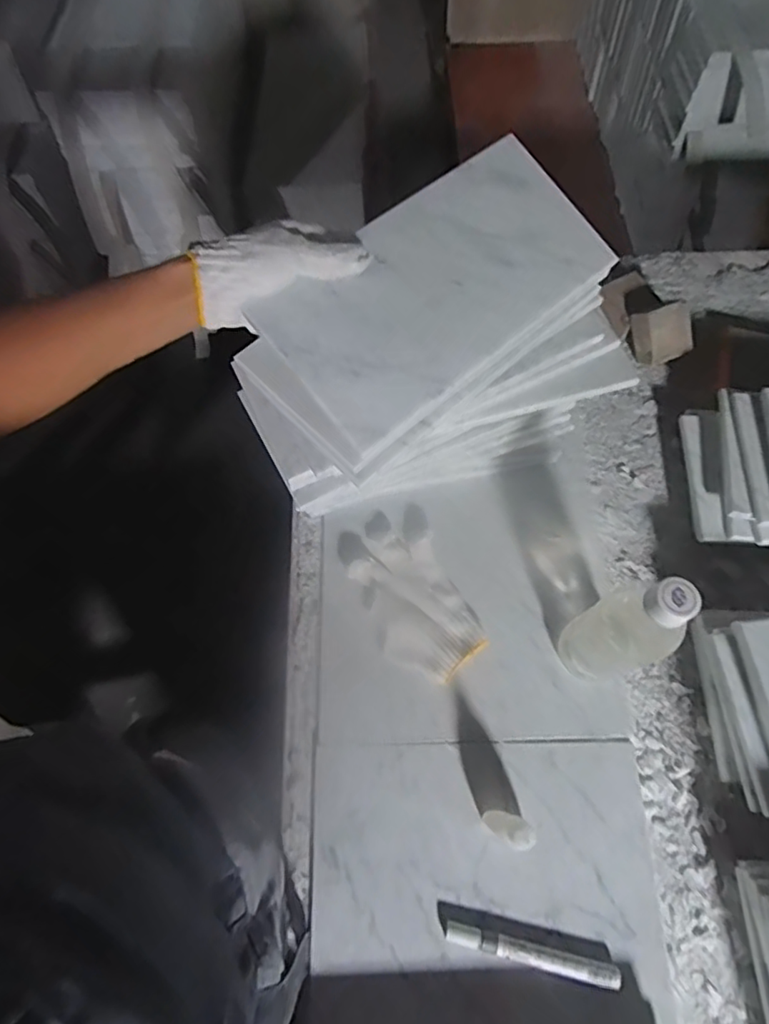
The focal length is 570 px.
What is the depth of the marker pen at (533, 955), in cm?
47.6
